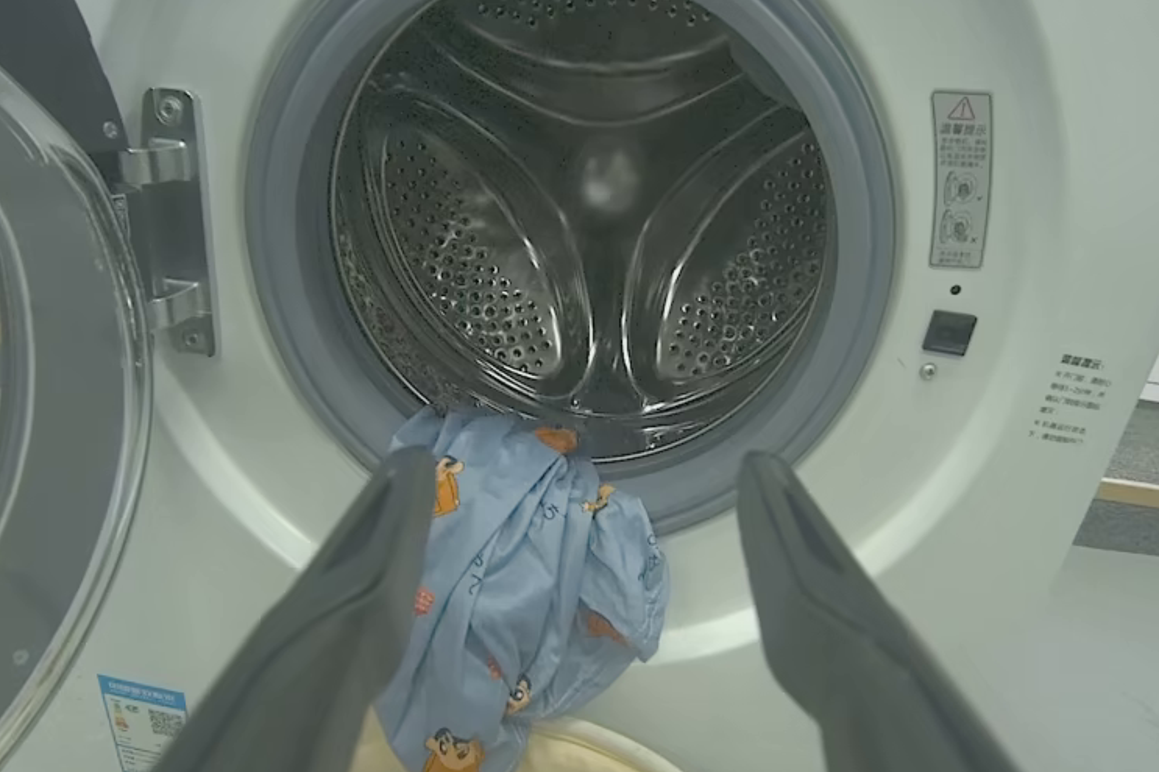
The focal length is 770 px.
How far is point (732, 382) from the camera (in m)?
0.455
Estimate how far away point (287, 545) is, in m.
0.462
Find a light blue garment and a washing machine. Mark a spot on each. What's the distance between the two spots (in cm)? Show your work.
Light blue garment: pixel (543, 590), depth ≈ 42.0 cm
Washing machine: pixel (322, 166), depth ≈ 40.0 cm
Difference across the image ≈ 25.5 cm
Depth difference = 42.0 − 40.0 = 2.0 cm
Distance = √(difference across the image² + depth difference²) = √(25.5² + 2.0²) = 25.6 cm
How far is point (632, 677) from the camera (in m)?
0.469
